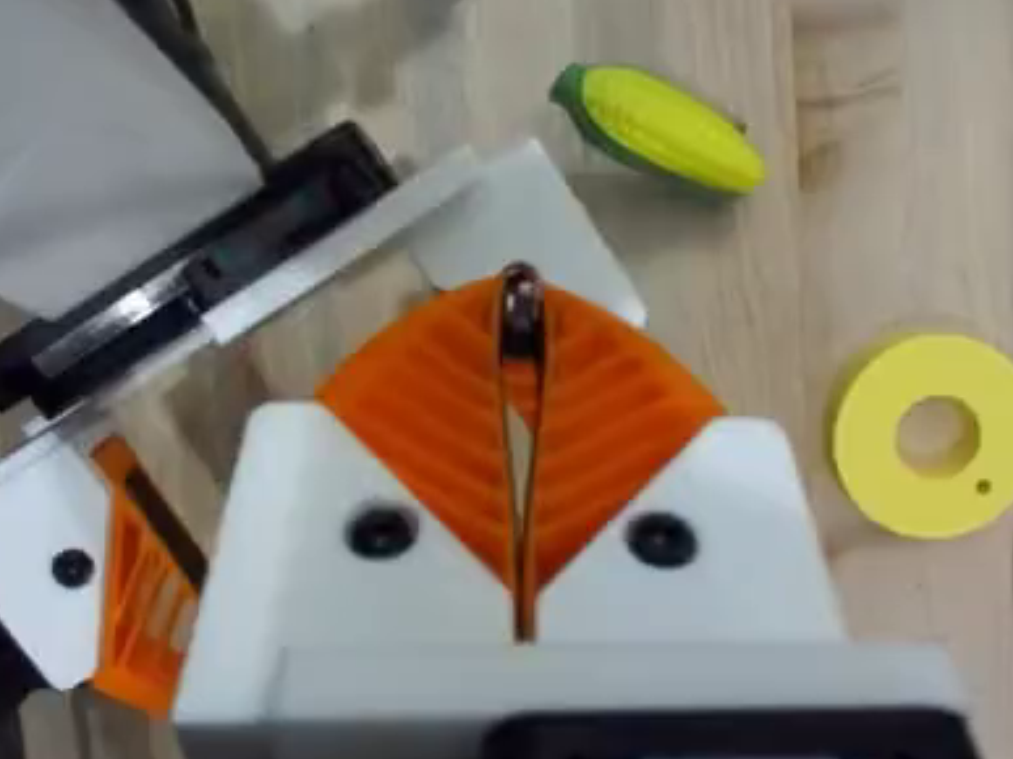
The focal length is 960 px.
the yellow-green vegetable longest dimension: 9.3 cm.
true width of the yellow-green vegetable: 3.5 cm.
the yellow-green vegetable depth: 37.2 cm.
